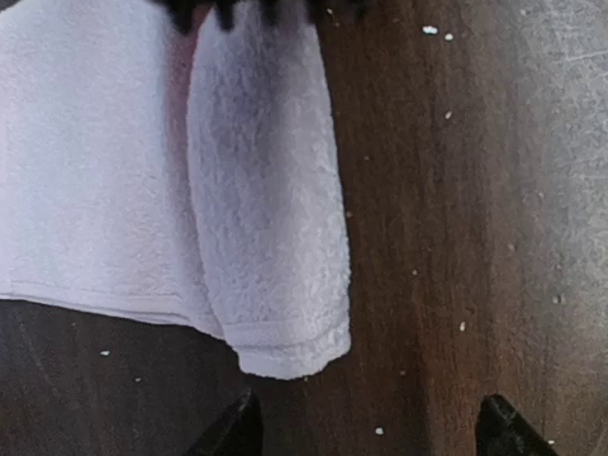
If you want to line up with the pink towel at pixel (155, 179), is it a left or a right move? Confirmed: left.
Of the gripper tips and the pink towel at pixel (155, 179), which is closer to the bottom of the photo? The gripper tips are closer to the bottom edge than the pink towel at pixel (155, 179).
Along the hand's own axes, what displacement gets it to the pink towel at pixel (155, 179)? Move the gripper 8.5 centimeters to the left, 2.9 centimeters up and 8.0 centimeters forward.
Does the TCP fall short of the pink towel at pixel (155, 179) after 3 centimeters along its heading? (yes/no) yes
